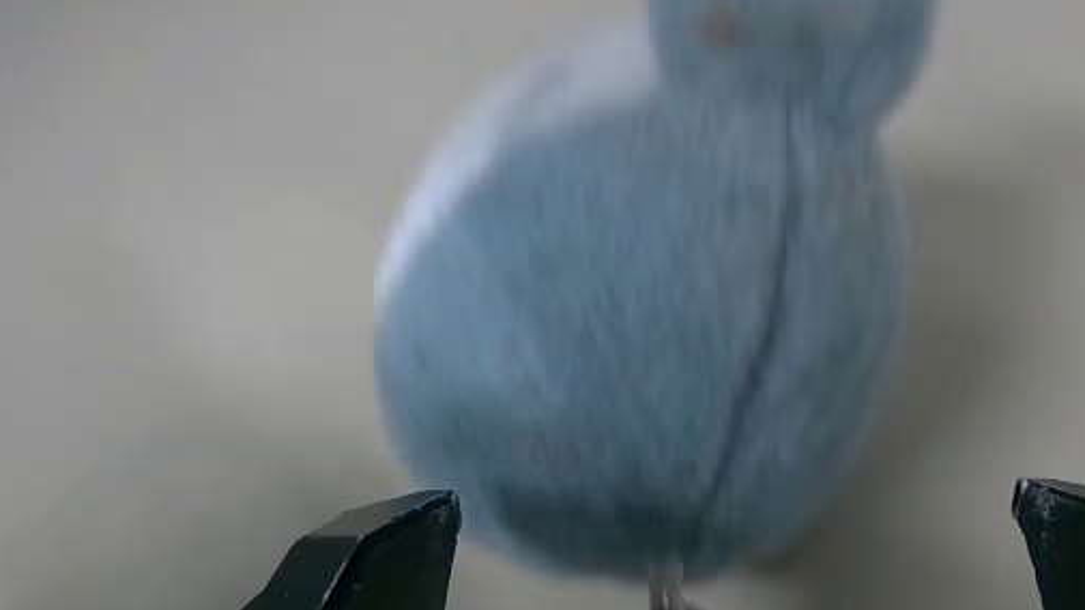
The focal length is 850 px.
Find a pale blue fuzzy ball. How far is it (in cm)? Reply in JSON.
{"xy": [641, 280], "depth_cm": 10.0}
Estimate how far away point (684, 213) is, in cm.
10.0
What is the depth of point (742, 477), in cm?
10.2
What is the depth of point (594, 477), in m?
0.103
